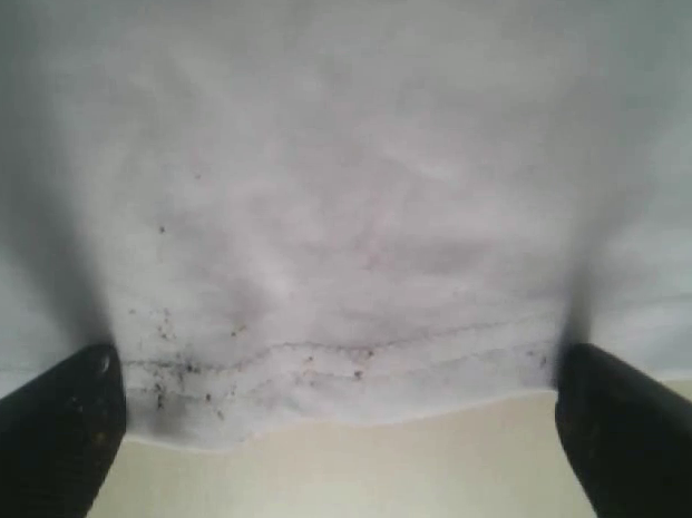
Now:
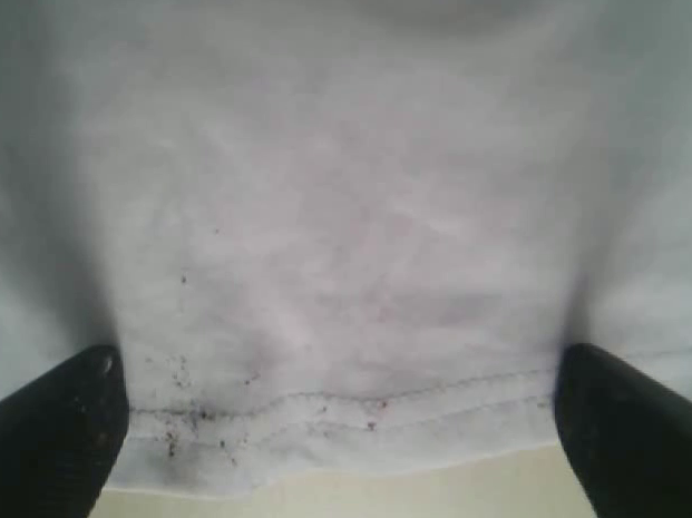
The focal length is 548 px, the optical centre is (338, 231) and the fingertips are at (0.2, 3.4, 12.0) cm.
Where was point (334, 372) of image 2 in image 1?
[320, 321]
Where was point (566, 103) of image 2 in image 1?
[565, 34]
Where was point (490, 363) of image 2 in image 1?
[481, 311]
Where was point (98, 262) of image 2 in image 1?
[73, 211]
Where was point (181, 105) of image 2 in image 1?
[157, 40]
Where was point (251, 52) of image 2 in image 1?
out of view
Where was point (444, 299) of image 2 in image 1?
[434, 245]
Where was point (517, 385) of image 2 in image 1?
[508, 334]
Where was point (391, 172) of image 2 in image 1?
[381, 113]
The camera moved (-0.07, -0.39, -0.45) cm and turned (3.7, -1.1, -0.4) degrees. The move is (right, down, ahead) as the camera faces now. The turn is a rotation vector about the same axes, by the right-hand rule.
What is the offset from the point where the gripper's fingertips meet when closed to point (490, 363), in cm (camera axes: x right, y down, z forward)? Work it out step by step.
Match in image 1: (481, 311)
Lens distortion: small
Corrected for the turn = (481, 311) rotated by (-3.7, 1.1, 0.4) degrees = (493, 349)
Shift in y = 349 - 363 = -14 px
Pixels from centre = 349 - 231 = 118 px
Depth = (focal length · move down - pixels from centre · move ahead) / shift = (548 · (-0.39) - 118 · (-0.45)) / (-14) = (-213.72 - (-53.1)) / (-14) = -160.62 / (-14) = 11.5 cm
Right of the camera = (x - centre x) · depth / focal length = (490 - 338) · 11.5 / 548 = 3.2 cm
Down from the camera = (y - centre y) · depth / focal length = (363 - 231) · 11.5 / 548 = 2.8 cm
From the fingertips = (right, down, depth) - fingertips = (3.2, 2.8, 11.5) - (0.2, 3.4, 12.0) = (3.0, -0.6, -0.5) cm
Between the fingers? maybe
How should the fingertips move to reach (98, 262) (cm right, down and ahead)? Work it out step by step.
Match in image 1: (73, 211)
Lens distortion: small
Corrected for the turn = (73, 211) rotated by (-3.7, 1.1, 0.4) degrees = (86, 245)
Shift in y = 245 - 262 = -17 px
Pixels from centre = 245 - 231 = 14 px
Depth = (focal length · move down - pixels from centre · move ahead) / shift = (548 · (-0.39) - 14 · (-0.45)) / (-17) = (-213.72 - (-6.3)) / (-17) = -207.42 / (-17) = 12.2 cm
Right of the camera = (x - centre x) · depth / focal length = (98 - 338) · 12.2 / 548 = -5.3 cm
Down from the camera = (y - centre y) · depth / focal length = (262 - 231) · 12.2 / 548 = 0.7 cm
From the fingertips = (right, down, depth) - fingertips = (-5.3, 0.7, 12.2) - (0.2, 3.4, 12.0) = (-5.5, -2.7, 0.2) cm
Between the fingers? no
